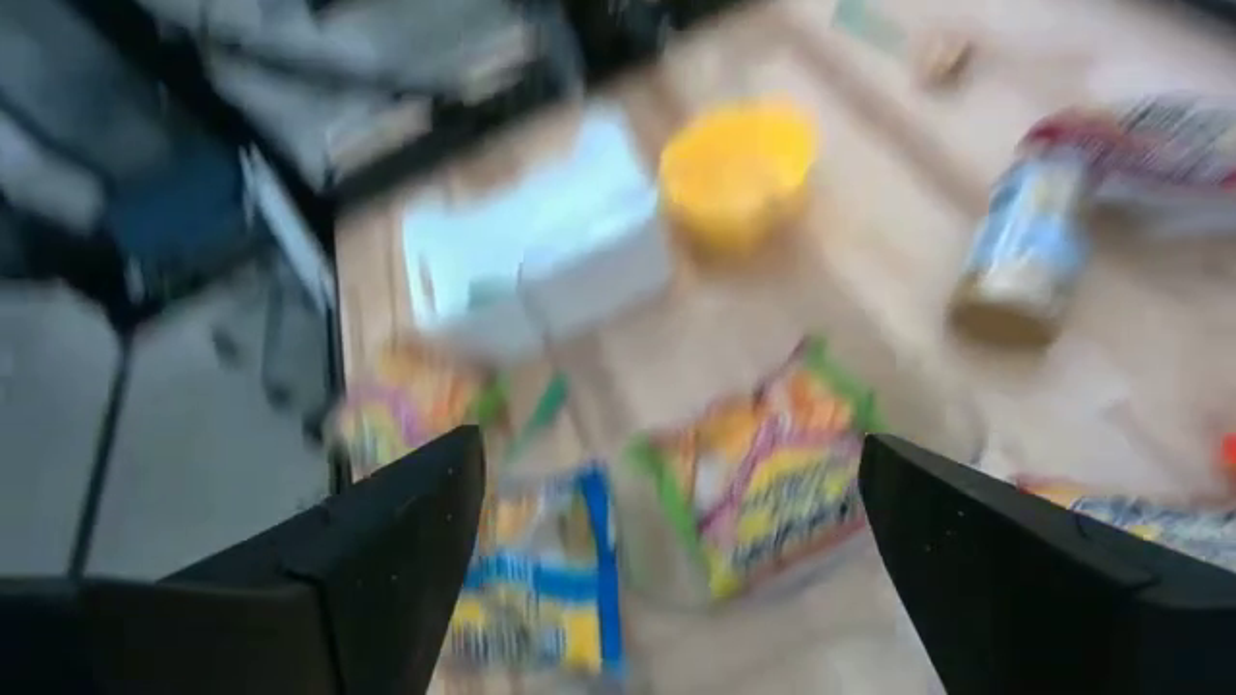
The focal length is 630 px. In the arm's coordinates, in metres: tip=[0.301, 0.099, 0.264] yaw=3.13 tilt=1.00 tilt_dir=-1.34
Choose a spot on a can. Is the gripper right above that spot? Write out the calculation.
Can: pixel (1032, 244)
Where the gripper would land: (826, 667)
Offset right in the image ≈ 0.154 m
Offset up in the image ≈ 0.200 m
Image right, in the arm's axes = (cos(yaw), sin(yaw)) = (cos(3.13), sin(3.13)) = (-1.000, 0.012)
Image up, in the arm's axes = (-sin(yaw), cos(yaw)) = (-0.012, -1.000)
Move = offset right × image right + offset up × image up = 0.154 × (-1.000, 0.012) + 0.200 × (-0.012, -1.000) = (-0.156, -0.198) m
Goal = tip + move = (0.301, 0.099) + (-0.156, -0.198) = (0.145, -0.099) m
Distance to move = √((-0.156)² + (-0.198)²) = 0.252 m
Lined up (within 0.02 m)? 0.252 ≥ 0.02, so no
